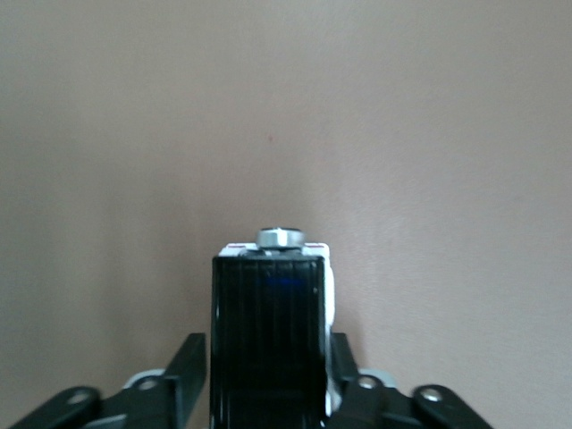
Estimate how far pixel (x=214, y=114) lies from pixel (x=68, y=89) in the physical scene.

approx. 8.4 centimetres

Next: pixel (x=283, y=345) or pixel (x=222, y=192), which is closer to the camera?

pixel (x=283, y=345)

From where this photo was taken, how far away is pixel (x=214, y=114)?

approx. 18.5 centimetres

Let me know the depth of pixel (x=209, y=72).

approx. 18.8 centimetres

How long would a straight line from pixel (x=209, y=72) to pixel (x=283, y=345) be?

approx. 14.6 centimetres

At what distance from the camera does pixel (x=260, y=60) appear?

approx. 18.7 centimetres

